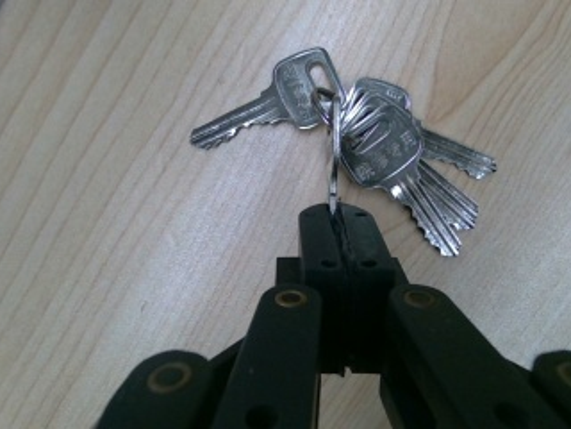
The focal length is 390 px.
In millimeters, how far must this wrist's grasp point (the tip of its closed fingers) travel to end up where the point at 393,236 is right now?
26

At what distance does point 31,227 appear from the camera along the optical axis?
134 millimetres

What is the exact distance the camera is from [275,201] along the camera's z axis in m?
0.127

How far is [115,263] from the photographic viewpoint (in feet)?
0.435

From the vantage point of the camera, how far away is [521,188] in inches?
4.75

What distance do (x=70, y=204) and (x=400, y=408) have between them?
0.120 metres

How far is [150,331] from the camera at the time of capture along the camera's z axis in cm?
13.3

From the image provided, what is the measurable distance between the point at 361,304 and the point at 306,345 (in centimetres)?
2.3

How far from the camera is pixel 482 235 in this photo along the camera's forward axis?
0.122m

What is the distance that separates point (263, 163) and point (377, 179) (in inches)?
1.45

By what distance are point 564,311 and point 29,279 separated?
179mm

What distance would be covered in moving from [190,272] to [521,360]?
0.113m

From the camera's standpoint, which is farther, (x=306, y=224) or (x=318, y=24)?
(x=318, y=24)

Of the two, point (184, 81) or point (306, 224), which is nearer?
point (306, 224)

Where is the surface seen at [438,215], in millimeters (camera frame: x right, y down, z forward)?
(49, 0, 123)

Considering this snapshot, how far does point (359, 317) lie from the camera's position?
8.0 cm

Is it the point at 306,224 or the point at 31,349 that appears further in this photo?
the point at 31,349

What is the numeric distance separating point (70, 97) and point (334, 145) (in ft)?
0.295

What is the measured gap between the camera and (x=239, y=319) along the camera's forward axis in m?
0.130

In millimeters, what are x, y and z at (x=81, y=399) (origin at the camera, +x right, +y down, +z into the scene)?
(-72, 65, 136)

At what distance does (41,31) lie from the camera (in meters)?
0.130

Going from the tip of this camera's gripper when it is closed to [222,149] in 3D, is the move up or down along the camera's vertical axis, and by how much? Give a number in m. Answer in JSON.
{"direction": "up", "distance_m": 0.029}

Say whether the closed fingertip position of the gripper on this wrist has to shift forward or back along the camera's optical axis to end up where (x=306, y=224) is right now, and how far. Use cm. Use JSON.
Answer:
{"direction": "back", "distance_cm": 1.8}

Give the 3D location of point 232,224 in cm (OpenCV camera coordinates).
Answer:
(-1.7, 0.3, 12.9)

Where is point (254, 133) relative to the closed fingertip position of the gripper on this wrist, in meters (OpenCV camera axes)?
(-0.022, -0.034, 0.013)
